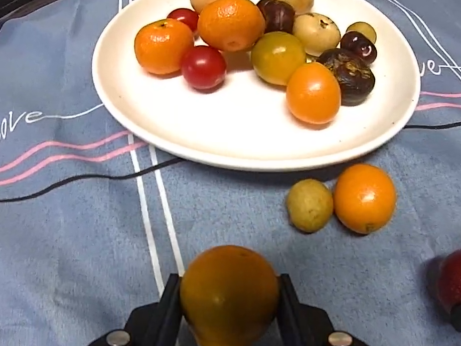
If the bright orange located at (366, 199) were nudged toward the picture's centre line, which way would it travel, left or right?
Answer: Left.
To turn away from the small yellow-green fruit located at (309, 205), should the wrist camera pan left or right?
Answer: Left.
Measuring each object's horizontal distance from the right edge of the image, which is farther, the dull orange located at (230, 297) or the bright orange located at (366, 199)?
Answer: The dull orange.
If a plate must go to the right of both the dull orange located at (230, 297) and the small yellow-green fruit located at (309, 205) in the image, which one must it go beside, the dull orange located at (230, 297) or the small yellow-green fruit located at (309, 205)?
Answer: The small yellow-green fruit.
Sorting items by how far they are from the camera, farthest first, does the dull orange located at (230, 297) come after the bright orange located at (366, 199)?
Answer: Yes.
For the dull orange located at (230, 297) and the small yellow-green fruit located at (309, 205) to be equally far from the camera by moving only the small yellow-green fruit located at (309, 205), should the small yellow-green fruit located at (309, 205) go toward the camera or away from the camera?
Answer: Toward the camera.
